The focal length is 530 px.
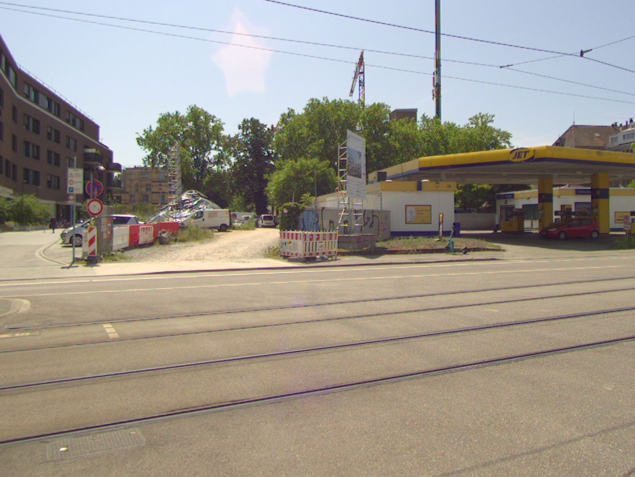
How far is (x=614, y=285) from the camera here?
12.3m

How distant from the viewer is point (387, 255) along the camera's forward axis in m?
22.0

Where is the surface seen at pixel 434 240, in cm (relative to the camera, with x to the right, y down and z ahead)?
(575, 9, 2691)

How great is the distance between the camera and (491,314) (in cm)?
877

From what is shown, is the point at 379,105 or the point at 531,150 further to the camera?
the point at 379,105

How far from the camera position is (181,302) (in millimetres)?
9613

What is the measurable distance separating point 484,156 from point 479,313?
2756cm

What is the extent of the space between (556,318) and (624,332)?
1.04 metres

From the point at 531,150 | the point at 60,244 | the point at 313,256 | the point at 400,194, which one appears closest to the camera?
the point at 313,256

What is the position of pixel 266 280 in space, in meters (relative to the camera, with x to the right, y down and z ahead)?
(-1.25, 0.98, 12.92)

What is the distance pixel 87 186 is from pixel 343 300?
43.0 ft

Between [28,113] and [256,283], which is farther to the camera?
[28,113]

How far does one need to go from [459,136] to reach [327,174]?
22.3 metres

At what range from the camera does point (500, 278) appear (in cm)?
1362

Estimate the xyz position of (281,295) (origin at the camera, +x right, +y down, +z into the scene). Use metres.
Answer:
(-0.72, 1.07, 10.61)

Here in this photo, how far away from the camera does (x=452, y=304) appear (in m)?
9.64

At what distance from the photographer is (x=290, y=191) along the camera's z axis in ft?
210

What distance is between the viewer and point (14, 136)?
179 ft

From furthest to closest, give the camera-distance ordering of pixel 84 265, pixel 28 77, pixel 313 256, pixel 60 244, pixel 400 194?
pixel 28 77, pixel 400 194, pixel 60 244, pixel 313 256, pixel 84 265

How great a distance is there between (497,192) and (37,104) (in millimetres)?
57676

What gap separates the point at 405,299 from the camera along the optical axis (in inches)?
405

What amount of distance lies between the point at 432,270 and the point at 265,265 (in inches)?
220
